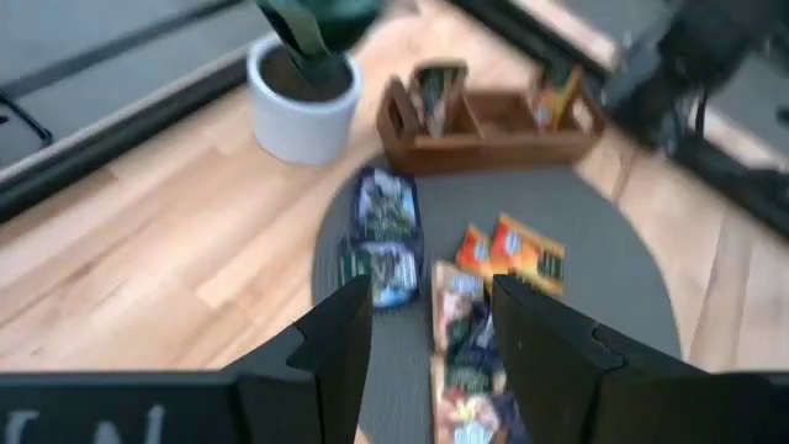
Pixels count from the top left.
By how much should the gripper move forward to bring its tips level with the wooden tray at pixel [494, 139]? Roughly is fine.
31 cm.

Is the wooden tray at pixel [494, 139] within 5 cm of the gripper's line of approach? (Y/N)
N.

